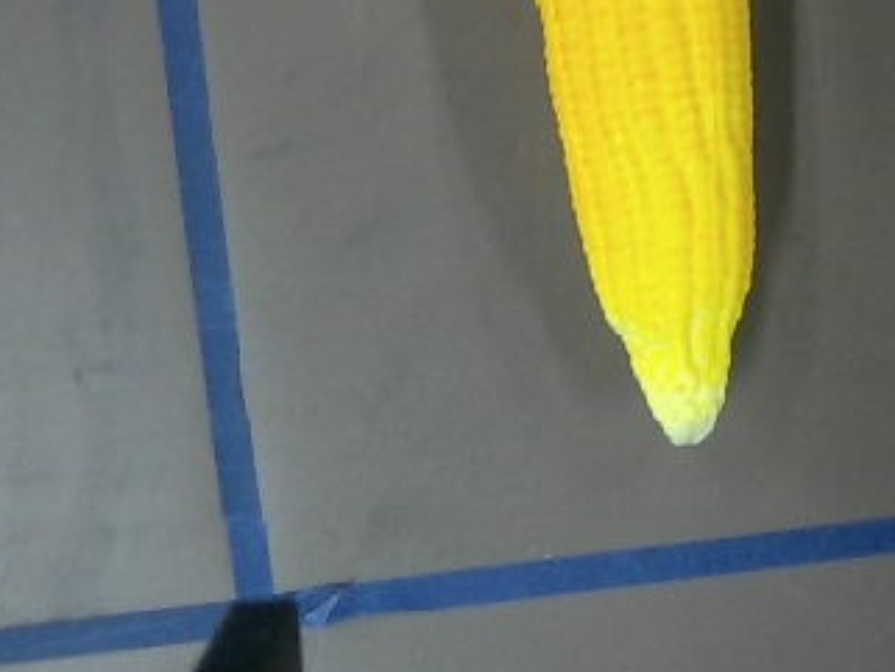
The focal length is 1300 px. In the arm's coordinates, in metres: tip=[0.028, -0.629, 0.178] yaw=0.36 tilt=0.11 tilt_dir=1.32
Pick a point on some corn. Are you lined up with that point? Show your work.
Corn: at (639, 18)
Going straight down, the gripper lands at: (600, 368)
Error right in the picture ~ 0.008 m
Error up in the picture ~ 0.088 m
Picture right, in the arm's axes = (cos(yaw), sin(yaw)) = (cos(0.36), sin(0.36)) = (0.936, 0.352)
Picture up, in the arm's axes = (-sin(yaw), cos(yaw)) = (-0.352, 0.936)
Move = error right * picture right + error up * picture up = 0.008 * (0.936, 0.352) + 0.088 * (-0.352, 0.936) = (-0.023, 0.085) m
New position = tip + move = (0.028, -0.629) + (-0.023, 0.085) = (0.005, -0.544) m
Distance to move = sqrt((-0.023)**2 + 0.085**2) = 0.088 m
Lined up (within 0.02 m)? 0.088 >= 0.02, so no
